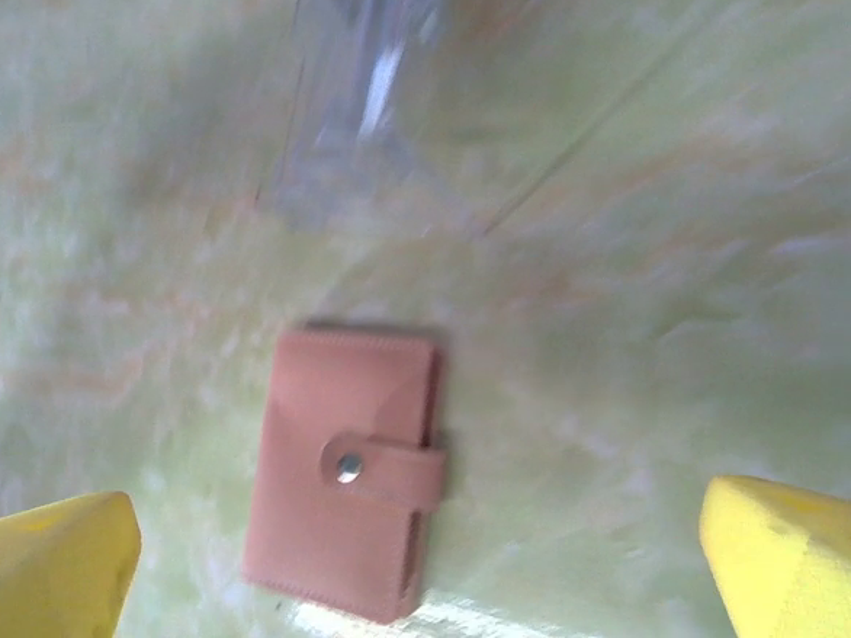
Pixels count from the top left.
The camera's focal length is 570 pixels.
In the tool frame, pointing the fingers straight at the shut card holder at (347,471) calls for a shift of 2.5 cm to the left and 8.9 cm down.
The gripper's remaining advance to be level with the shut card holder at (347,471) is 10.6 cm.
